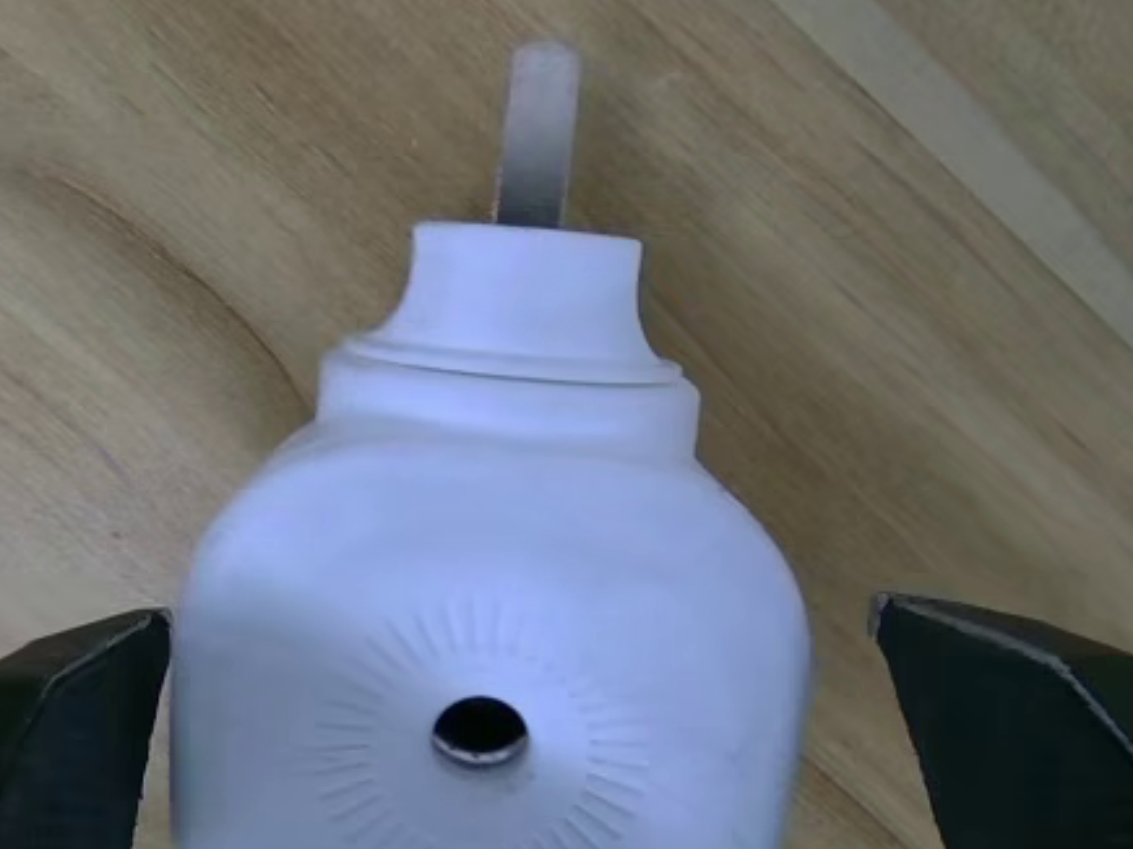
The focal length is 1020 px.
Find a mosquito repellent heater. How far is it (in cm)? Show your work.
Pixel: (496, 647)
Opposite edges: (220, 518), (774, 548)
Size in the image = √((774 − 220)² + (548 − 518)²) = 555 px
Physical size ≈ 4.7 cm
Distance from the camera = focal length × physical size / size in the image = 1020 × 4.7 / 555 = 8.6 cm
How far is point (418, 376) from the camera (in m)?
0.09
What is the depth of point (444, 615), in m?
0.08
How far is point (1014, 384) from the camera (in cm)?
12.0
